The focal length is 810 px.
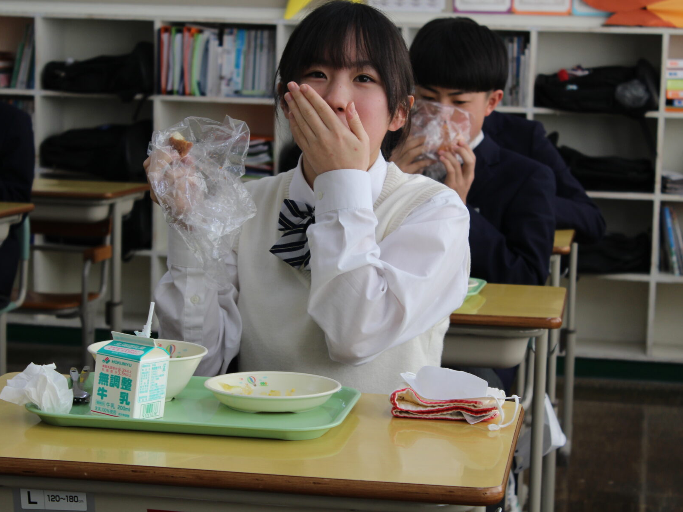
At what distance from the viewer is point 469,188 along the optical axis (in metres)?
2.33

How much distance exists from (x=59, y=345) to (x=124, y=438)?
3.80 meters

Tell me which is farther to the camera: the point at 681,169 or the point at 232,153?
the point at 681,169

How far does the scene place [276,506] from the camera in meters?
0.86

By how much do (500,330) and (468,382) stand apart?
2.40ft

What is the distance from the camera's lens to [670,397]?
3851 millimetres

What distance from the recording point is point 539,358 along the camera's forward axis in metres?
1.85

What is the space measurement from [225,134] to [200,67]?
312 cm

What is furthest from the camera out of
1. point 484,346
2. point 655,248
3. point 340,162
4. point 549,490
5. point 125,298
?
point 125,298

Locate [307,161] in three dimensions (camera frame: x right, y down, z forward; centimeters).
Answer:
(-6, -16, 135)

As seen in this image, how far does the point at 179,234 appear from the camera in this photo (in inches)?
49.1

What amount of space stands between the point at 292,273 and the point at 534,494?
87 cm

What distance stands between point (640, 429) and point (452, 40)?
1.91 meters

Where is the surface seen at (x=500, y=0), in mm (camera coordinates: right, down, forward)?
(799, -1284, 4084)

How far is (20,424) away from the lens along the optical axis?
962mm

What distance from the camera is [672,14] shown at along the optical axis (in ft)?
12.8

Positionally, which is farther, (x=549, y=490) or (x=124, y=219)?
(x=124, y=219)

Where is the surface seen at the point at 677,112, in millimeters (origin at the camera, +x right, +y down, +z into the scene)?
(1594, -684, 3875)

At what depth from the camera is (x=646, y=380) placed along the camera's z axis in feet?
13.4

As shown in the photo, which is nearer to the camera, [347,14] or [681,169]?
[347,14]

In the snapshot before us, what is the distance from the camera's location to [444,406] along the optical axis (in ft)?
3.32

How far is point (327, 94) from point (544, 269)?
1245 millimetres

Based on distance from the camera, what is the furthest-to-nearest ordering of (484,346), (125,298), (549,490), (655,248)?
(125,298) → (655,248) → (549,490) → (484,346)
